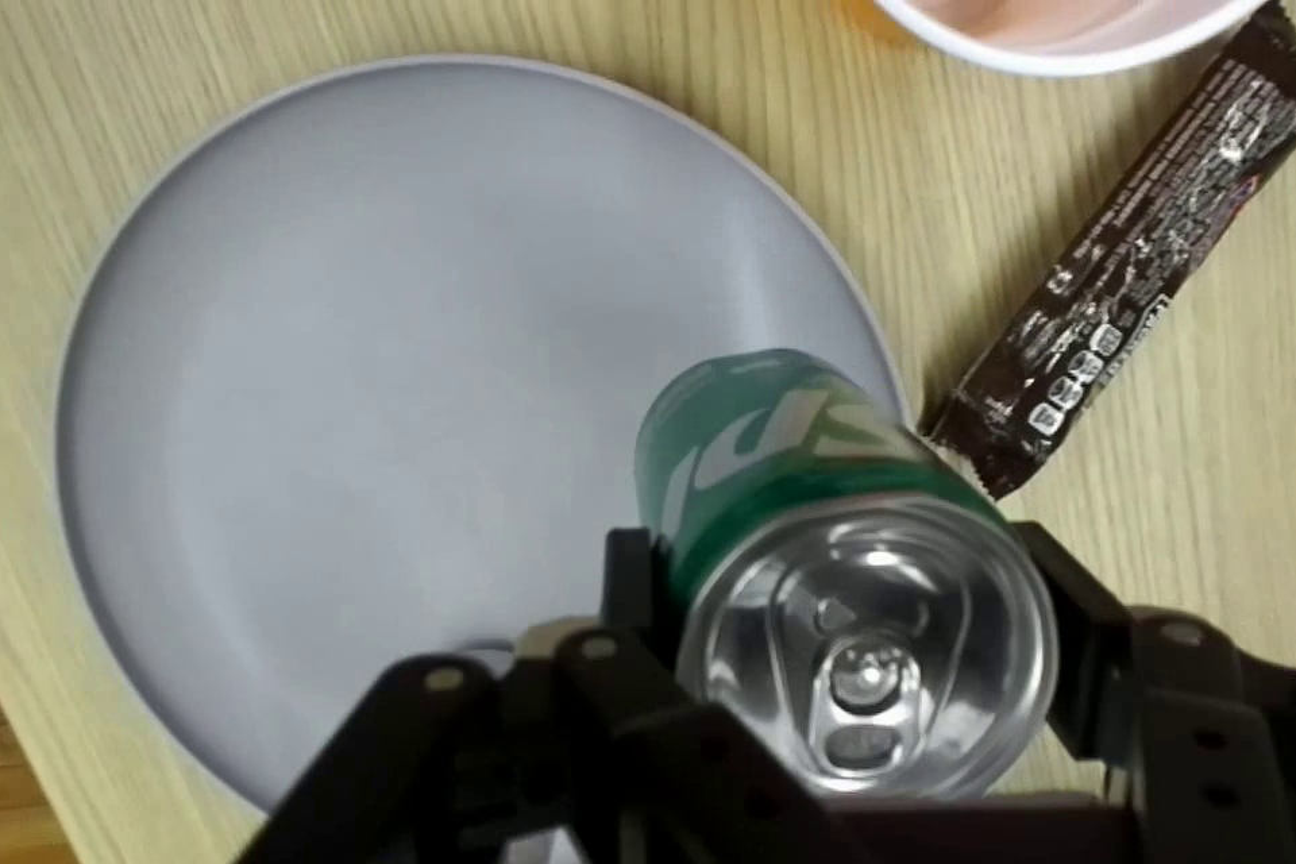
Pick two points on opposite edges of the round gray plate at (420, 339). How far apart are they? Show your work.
Physical size: about 24.4 cm
Edge pixels: (83, 582), (741, 154)
Apparent size = sqrt((741 - 83)^2 + (582 - 154)^2) = 785 px
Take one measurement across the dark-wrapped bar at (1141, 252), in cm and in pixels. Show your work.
Physical size: about 3.0 cm
Edge pixels: (1096, 216), (1182, 286)
Apparent size = sqrt((1182 - 1096)^2 + (286 - 216)^2) = 111 px
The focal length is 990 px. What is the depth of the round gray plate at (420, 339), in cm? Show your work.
Distance from the camera = focal length * physical size / apparent size = 990 * 24.4 / 785 = 30.8 cm
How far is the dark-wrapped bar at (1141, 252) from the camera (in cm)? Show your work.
Distance from the camera = focal length * physical size / apparent size = 990 * 3.0 / 111 = 26.8 cm
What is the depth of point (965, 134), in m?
0.276
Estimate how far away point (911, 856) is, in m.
0.089
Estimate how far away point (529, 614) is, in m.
0.322
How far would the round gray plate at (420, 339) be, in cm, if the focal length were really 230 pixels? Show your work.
Distance from the camera = focal length * physical size / apparent size = 230 * 24.4 / 785 = 7.1 cm
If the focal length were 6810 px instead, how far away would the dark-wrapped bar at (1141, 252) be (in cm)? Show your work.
Distance from the camera = focal length * physical size / apparent size = 6810 * 3.0 / 111 = 184.1 cm
